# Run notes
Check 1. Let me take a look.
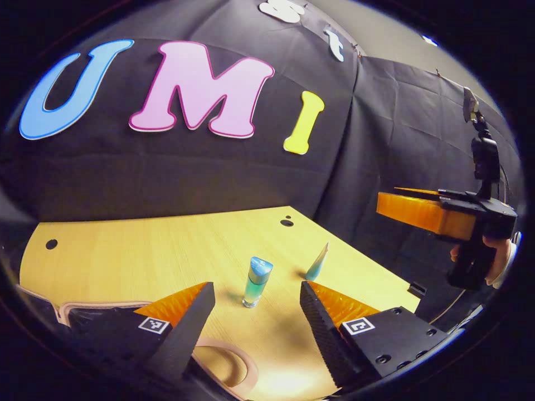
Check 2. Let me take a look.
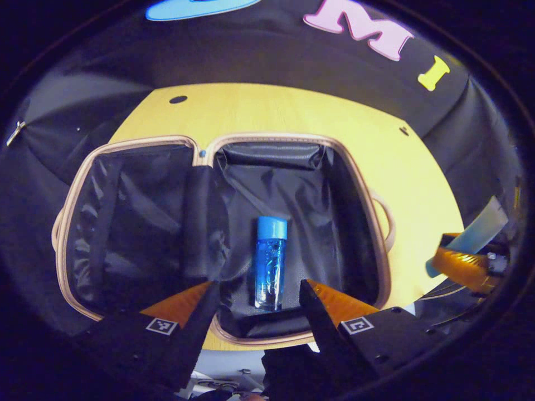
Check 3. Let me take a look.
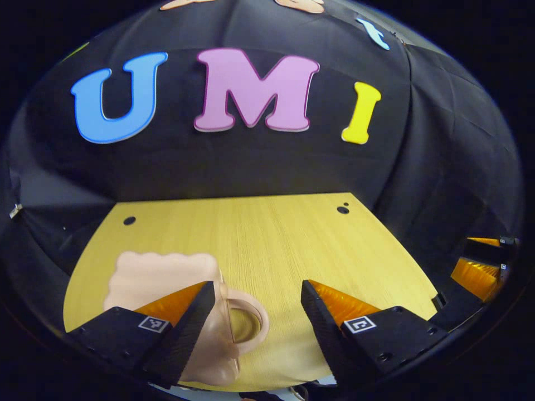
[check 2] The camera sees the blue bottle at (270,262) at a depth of 0.21 metres.
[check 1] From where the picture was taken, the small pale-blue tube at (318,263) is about 0.38 metres away.
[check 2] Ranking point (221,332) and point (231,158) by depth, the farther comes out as point (231,158).
